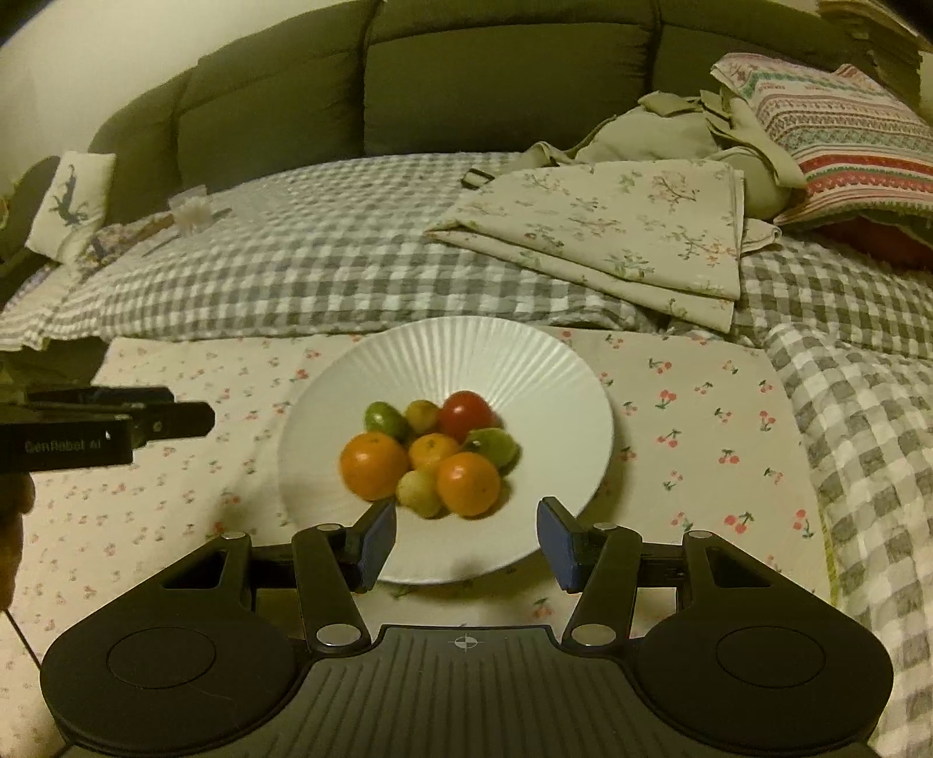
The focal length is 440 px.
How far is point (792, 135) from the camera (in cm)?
31.7
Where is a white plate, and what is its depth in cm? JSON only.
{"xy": [542, 362], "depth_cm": 29.8}
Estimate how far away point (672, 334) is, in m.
0.325
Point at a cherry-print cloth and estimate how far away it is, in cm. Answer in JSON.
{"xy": [700, 420], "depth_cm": 26.4}
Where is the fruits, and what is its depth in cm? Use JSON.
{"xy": [431, 452], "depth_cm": 25.5}
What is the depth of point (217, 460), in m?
0.312
